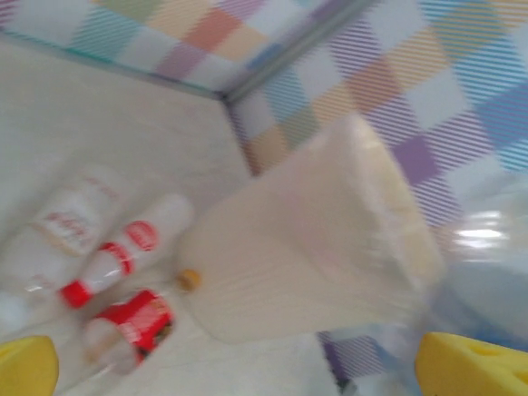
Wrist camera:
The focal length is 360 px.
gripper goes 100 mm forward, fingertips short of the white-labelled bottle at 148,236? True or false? True.
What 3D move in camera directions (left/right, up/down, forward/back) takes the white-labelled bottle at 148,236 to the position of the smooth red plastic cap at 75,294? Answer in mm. Left: 61 mm, down: 58 mm, back: 65 mm.
